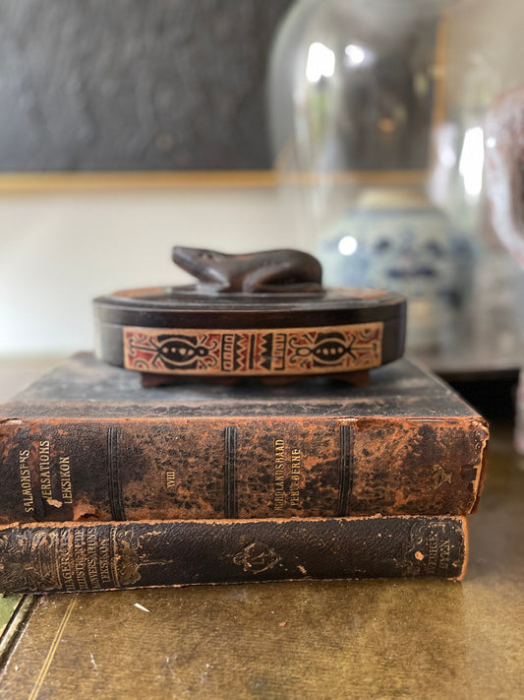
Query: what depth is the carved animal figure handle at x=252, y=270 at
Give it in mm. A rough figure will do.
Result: In camera coordinates, the carved animal figure handle at x=252, y=270 has a depth of 483 mm.
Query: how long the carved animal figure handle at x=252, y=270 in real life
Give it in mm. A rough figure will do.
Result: The overall length of the carved animal figure handle at x=252, y=270 works out to 85 mm.
